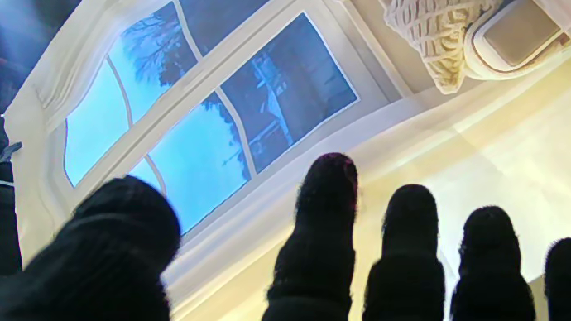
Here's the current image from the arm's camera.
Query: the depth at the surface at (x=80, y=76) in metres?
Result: 1.125 m
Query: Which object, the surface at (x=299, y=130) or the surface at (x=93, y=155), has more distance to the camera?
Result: The surface at (x=93, y=155)
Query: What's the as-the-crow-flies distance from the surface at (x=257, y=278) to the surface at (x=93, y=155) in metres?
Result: 0.497 m
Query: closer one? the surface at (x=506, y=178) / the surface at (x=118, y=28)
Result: The surface at (x=506, y=178)
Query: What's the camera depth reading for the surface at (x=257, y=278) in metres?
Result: 0.718 m
